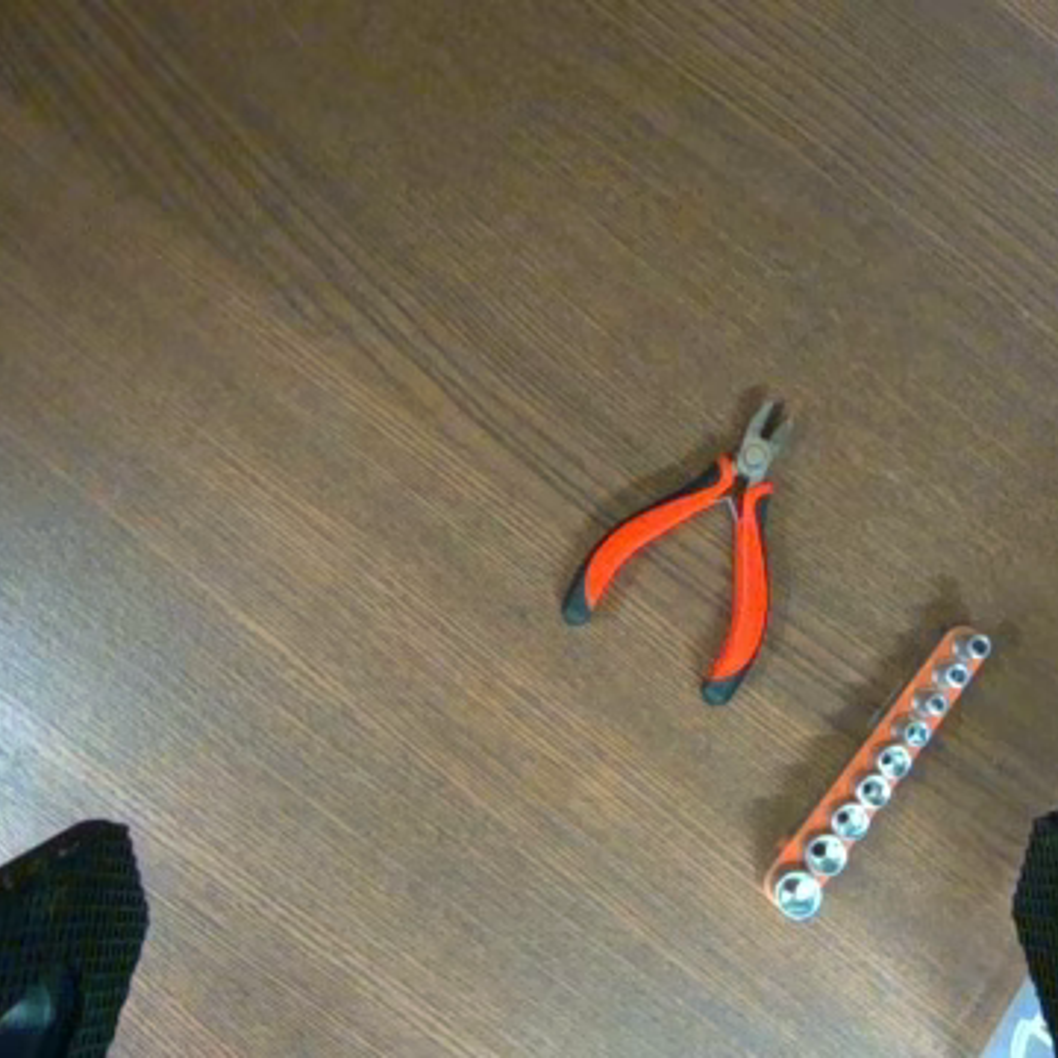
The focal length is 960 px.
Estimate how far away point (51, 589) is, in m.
0.342
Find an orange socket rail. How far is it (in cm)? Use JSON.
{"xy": [815, 853], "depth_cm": 33.2}
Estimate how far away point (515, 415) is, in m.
0.357
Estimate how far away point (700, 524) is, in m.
0.355
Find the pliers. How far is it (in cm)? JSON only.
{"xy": [733, 483], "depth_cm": 35.1}
